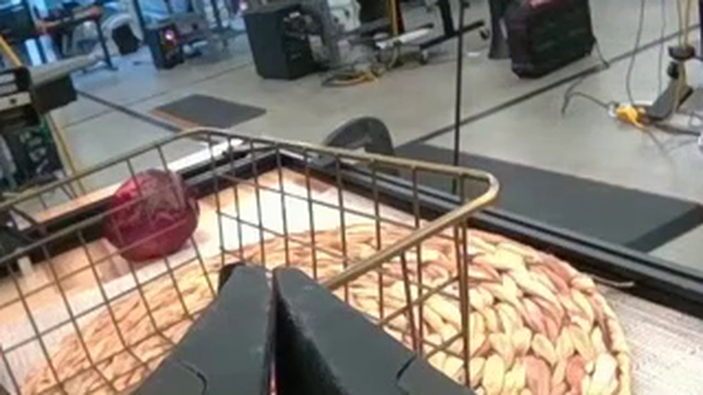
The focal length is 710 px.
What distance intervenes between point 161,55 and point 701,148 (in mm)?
4047

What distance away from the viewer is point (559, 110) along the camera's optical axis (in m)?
3.491

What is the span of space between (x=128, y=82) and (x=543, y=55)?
3.122m

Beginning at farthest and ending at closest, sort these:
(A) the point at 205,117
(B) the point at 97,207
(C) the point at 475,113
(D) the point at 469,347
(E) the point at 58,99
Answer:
(A) the point at 205,117 > (C) the point at 475,113 > (B) the point at 97,207 > (E) the point at 58,99 > (D) the point at 469,347

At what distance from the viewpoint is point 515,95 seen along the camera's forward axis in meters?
3.846

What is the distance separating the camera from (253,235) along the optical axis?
64.9cm

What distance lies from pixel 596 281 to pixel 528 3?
3693mm

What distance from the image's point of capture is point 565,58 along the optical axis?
161.34 inches

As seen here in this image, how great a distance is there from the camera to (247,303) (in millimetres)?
89

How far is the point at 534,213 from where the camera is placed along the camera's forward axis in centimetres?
256.6

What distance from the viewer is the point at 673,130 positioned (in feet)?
9.790

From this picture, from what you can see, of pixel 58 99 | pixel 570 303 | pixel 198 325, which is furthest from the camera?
pixel 58 99

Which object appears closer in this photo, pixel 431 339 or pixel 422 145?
pixel 431 339

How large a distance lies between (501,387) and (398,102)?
381.0 cm

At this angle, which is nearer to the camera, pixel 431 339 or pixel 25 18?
pixel 431 339

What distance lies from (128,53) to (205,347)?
19.602 feet

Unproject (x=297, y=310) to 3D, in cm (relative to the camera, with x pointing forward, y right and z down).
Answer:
(8.8, -0.7, 1.4)

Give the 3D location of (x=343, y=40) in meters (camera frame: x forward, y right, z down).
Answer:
(5.138, -0.073, -1.123)

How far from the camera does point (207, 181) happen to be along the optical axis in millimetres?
798

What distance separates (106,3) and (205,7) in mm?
805

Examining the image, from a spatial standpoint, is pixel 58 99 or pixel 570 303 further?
pixel 58 99

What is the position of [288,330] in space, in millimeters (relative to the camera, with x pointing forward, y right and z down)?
(88, -8, 16)

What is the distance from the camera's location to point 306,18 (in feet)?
16.848
